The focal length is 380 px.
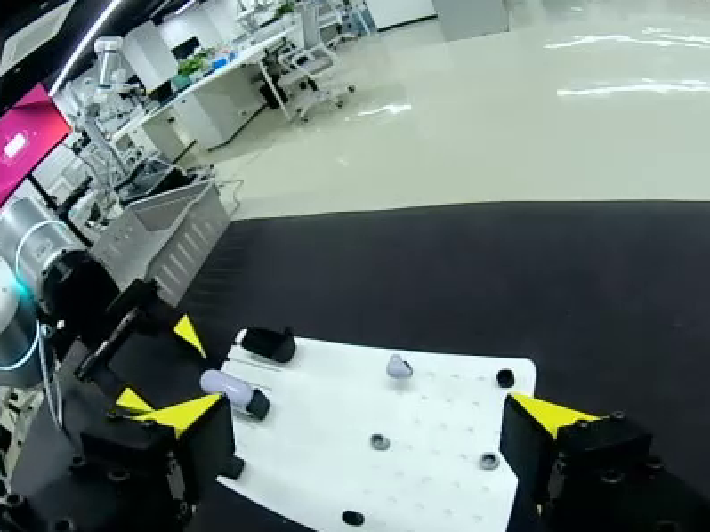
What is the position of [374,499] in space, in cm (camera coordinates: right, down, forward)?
(1.1, 16.1, 22.5)

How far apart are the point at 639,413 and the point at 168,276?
0.558m

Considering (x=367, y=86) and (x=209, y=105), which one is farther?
(x=209, y=105)

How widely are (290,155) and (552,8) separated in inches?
140.42

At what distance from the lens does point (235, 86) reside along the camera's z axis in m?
3.756

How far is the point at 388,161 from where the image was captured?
211.0 cm

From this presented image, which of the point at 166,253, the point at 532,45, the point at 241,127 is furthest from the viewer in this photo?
the point at 241,127

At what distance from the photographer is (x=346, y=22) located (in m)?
4.841

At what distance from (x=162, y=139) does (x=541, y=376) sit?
478.0 centimetres

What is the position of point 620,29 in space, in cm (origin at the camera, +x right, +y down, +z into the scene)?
(241.5, -223.8, 232.5)

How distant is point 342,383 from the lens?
0.301 meters

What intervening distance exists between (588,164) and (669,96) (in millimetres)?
973

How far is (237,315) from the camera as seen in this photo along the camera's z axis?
429 millimetres

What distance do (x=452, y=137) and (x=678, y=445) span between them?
81.63 inches

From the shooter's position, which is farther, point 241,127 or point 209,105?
point 241,127

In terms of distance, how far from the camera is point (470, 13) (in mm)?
3051

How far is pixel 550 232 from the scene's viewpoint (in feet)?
1.054

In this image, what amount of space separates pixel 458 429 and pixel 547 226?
210 millimetres

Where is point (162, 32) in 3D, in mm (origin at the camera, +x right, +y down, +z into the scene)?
(-3381, -3997, 4959)

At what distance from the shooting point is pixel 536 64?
90.99 inches

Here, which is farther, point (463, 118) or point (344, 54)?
point (344, 54)

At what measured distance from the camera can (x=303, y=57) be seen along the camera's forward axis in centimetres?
314.0

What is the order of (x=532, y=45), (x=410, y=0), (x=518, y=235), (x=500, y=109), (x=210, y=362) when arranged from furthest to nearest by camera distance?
(x=410, y=0) → (x=532, y=45) → (x=500, y=109) → (x=210, y=362) → (x=518, y=235)
